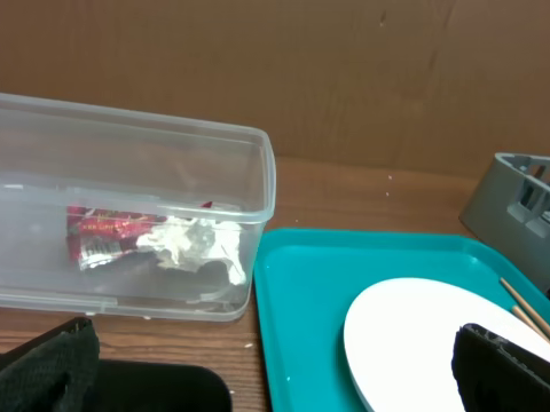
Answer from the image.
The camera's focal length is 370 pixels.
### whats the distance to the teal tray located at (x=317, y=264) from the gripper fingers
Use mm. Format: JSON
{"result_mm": 297}

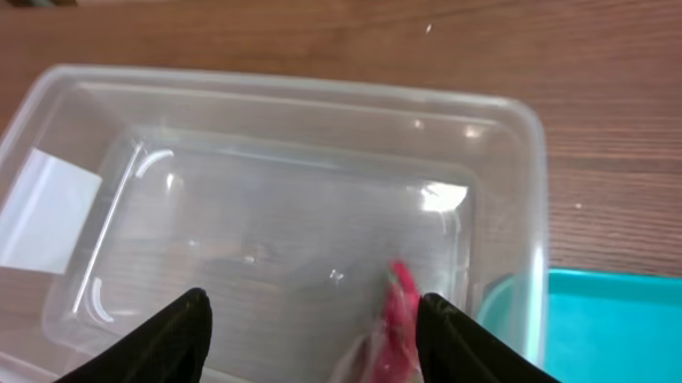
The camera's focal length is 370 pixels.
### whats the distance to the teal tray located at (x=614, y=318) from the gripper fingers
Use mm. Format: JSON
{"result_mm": 227}

